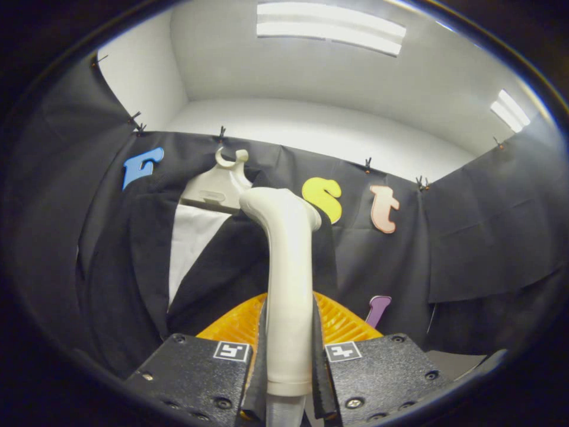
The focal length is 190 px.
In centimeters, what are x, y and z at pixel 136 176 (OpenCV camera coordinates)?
(-54.3, -15.6, 52.5)

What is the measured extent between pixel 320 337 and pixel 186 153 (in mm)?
825

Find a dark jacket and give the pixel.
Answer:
(145,261)

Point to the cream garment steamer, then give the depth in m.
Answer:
[288,273], 0.111 m

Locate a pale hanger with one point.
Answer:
(217, 186)

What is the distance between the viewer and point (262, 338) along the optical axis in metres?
0.072

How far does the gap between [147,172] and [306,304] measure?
721mm

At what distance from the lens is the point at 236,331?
77mm

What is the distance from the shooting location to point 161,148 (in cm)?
62.4

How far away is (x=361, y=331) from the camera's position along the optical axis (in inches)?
2.82

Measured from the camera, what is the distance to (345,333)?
72mm

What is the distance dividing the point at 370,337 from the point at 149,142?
0.976 m

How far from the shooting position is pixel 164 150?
647 mm

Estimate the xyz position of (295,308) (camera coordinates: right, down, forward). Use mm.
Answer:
(6, 61, 95)

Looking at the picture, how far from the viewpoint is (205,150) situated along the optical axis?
718 millimetres

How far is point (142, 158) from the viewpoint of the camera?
573 mm
